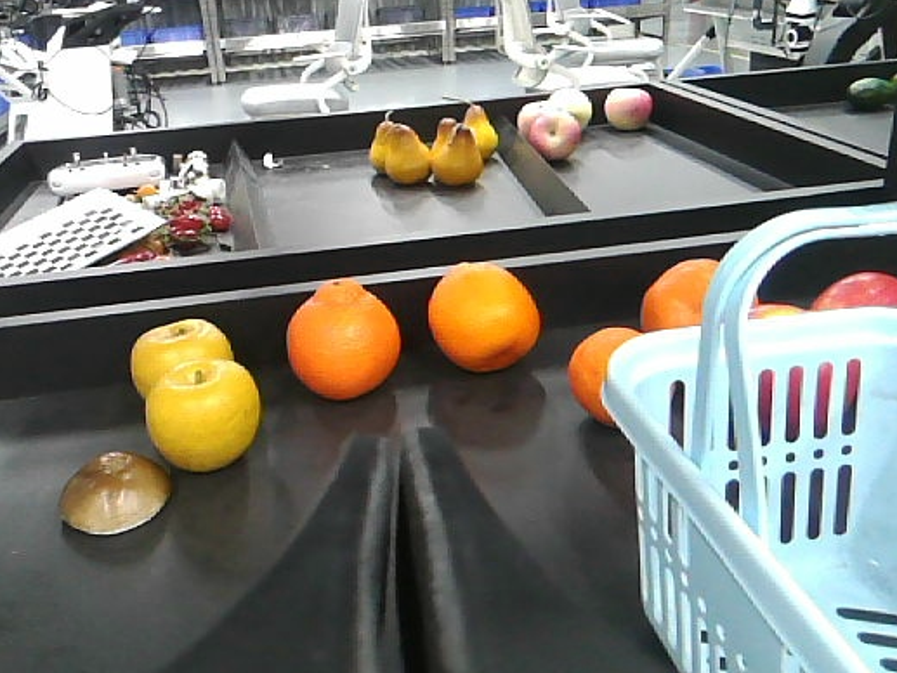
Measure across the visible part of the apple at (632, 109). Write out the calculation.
Actual size ~ 7.8 cm
Edges: (604, 109), (651, 109)
Size in pixels = 651 - 604 = 47 px
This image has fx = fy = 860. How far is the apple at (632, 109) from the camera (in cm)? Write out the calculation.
Distance from the camera = focal length * actual size / size in pixels = 860 * 7.8 / 47 = 142.7 cm
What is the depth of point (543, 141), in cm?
133.5
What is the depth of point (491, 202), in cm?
120.3
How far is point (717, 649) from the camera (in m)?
0.363
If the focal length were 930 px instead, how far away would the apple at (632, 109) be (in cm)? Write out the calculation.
Distance from the camera = focal length * actual size / size in pixels = 930 * 7.8 / 47 = 154.3 cm
